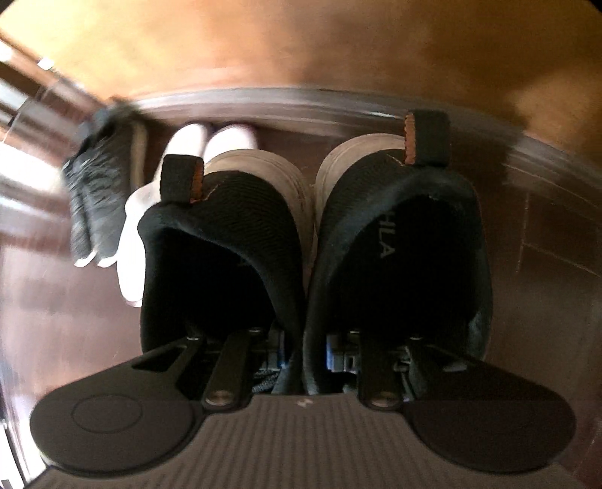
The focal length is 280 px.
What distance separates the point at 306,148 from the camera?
1.045 ft

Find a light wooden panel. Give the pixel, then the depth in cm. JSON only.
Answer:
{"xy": [301, 45], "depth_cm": 18.6}

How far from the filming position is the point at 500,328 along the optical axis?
23.2 cm

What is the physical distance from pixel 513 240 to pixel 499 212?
34 mm

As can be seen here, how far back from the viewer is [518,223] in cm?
23.8

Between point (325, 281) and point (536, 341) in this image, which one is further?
point (536, 341)

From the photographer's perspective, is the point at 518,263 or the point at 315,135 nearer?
the point at 518,263

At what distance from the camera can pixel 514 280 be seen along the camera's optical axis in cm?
23.4

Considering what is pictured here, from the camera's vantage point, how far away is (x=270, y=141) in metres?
0.333

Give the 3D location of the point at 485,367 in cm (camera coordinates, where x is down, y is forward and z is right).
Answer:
(3.2, 6.3, 5.2)

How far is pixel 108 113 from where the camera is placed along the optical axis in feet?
1.069

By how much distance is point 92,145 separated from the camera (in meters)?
0.318

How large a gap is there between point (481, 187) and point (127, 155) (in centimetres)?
47.4

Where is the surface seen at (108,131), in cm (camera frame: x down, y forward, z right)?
(-19.4, 32.7, -30.9)

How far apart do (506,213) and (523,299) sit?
0.313 feet

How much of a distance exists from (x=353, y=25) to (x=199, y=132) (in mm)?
269

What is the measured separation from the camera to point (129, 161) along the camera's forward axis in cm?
34.0

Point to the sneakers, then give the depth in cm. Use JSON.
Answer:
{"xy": [98, 196], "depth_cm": 33.2}

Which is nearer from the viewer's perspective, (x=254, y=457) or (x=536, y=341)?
(x=254, y=457)
